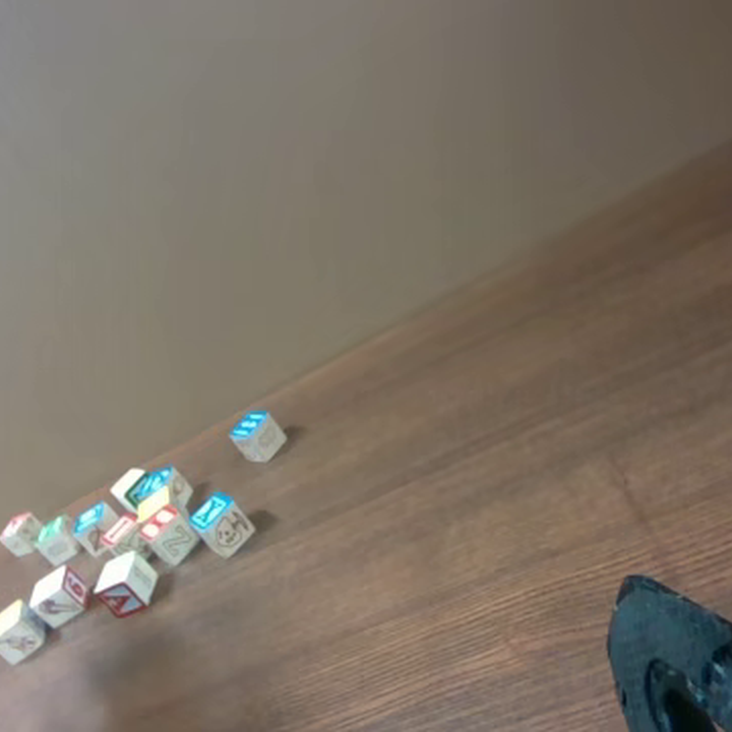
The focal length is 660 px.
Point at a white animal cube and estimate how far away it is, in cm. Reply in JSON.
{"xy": [17, 629], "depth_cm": 50.5}
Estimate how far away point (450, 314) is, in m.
0.579
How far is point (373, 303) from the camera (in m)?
0.622
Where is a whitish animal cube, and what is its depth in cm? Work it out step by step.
Pixel: (57, 600)
Endpoints: (39, 617), (78, 578)
Size in pixels = √((78 − 39)² + (617 − 578)²) = 55 px
True size ≈ 4.1 cm
Depth = focal length × true size ÷ size in pixels = 660 × 4.1 ÷ 55 = 49.2 cm
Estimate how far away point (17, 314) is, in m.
0.633
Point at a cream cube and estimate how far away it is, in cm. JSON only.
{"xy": [255, 434], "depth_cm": 54.5}
